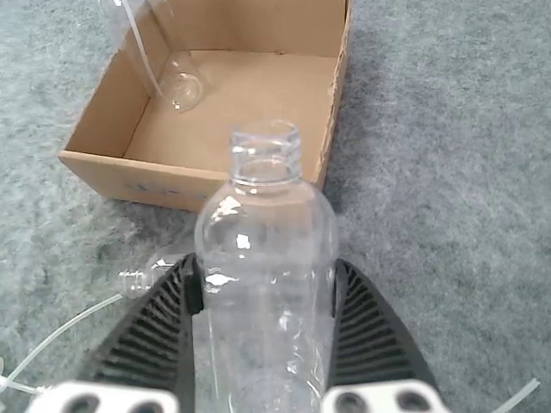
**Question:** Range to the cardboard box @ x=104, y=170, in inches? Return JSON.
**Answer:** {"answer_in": 9.1}

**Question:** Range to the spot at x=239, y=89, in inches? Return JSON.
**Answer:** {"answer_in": 11.9}

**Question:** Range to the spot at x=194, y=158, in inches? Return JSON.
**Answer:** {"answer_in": 11.0}

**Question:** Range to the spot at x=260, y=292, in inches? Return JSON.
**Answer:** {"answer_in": 4.9}

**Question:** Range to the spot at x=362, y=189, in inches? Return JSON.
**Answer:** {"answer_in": 9.7}

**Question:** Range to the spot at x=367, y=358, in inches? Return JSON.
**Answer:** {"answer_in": 3.5}

